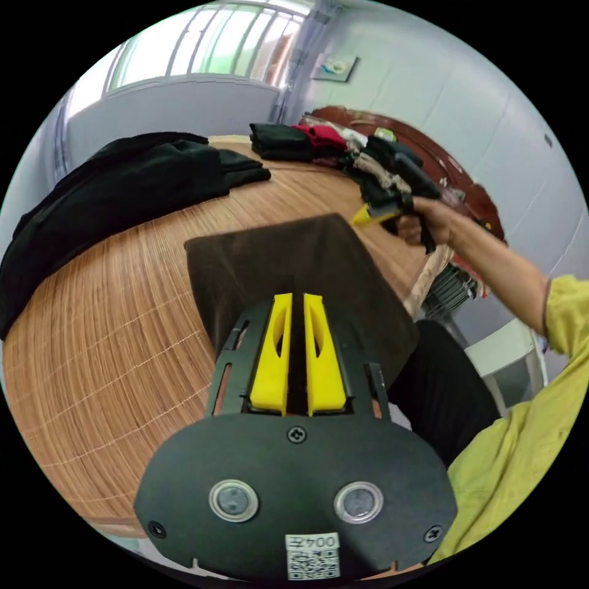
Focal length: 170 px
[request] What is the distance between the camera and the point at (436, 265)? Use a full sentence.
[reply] The point at (436, 265) sits 68.0 cm from the camera.
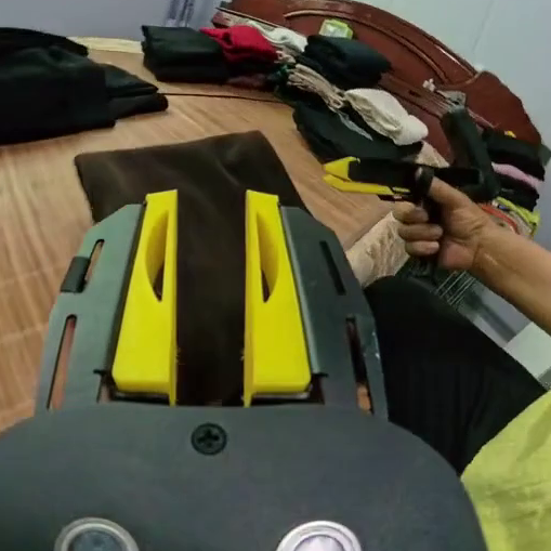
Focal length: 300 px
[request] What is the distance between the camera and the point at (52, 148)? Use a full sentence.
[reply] The point at (52, 148) sits 42.7 cm from the camera.
